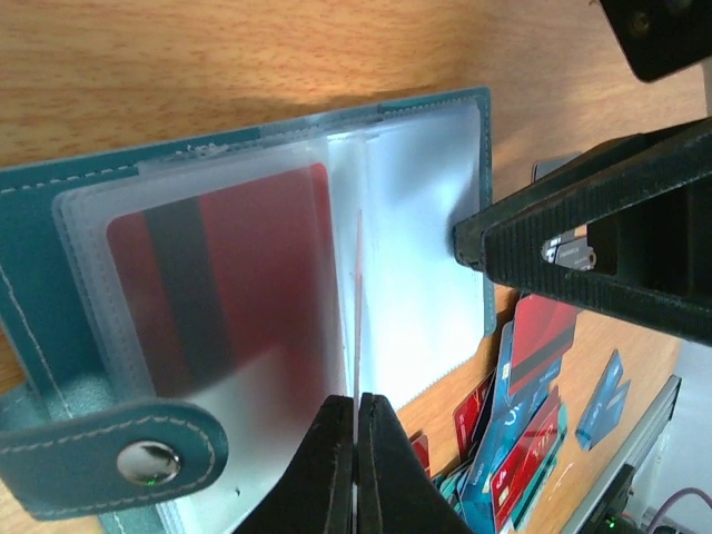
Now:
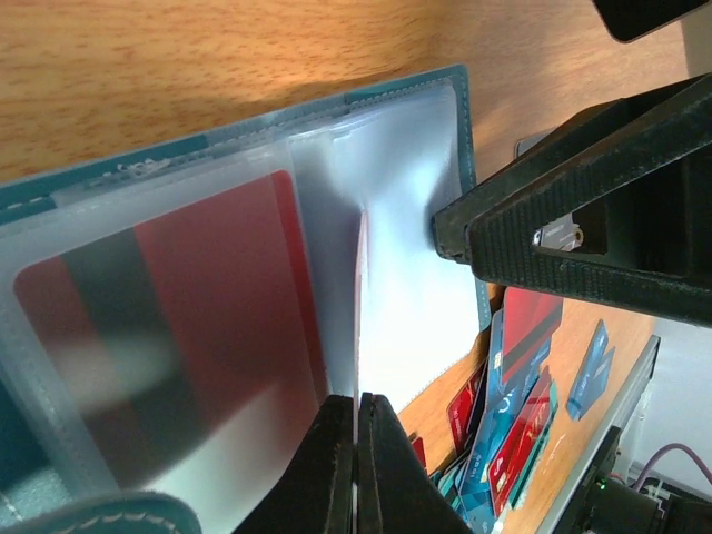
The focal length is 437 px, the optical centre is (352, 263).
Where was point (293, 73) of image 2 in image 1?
[333, 83]
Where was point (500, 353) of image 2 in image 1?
[508, 364]
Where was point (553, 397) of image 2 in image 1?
[562, 421]
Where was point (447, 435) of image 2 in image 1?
[452, 439]
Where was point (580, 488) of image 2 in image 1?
[588, 524]
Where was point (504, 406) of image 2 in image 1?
[510, 419]
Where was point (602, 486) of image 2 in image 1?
[611, 524]
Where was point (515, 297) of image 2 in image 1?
[526, 312]
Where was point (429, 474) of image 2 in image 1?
[432, 476]
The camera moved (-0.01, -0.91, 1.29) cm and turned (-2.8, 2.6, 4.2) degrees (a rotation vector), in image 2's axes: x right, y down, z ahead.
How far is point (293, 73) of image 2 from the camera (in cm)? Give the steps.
In image 1: (333, 83)
Lens distortion: small
With the camera's turn undone = (333, 83) rotated by (2.8, -2.6, -4.2) degrees = (298, 59)
Disparity in y = 59 − 73 = -14 px
Pixels from centre = 59 − 263 = -204 px
Depth = (focal length × move down − pixels from centre × move ahead) ÷ disparity = (437 × (-0.91) − (-204) × 1.29) ÷ (-14) = (-397.67 − (-263.16)) ÷ (-14) = -134.51 ÷ (-14) = 9.6 cm
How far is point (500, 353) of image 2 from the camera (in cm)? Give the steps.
In image 1: (508, 364)
Lens distortion: small
With the camera's turn undone = (508, 364) rotated by (2.8, -2.6, -4.2) degrees = (491, 330)
Disparity in y = 330 − 353 = -23 px
Pixels from centre = 330 − 263 = 67 px
Depth = (focal length × move down − pixels from centre × move ahead) ÷ disparity = (437 × (-0.91) − 67 × 1.29) ÷ (-23) = (-397.67 − 86.43) ÷ (-23) = -484.1 ÷ (-23) = 21.0 cm
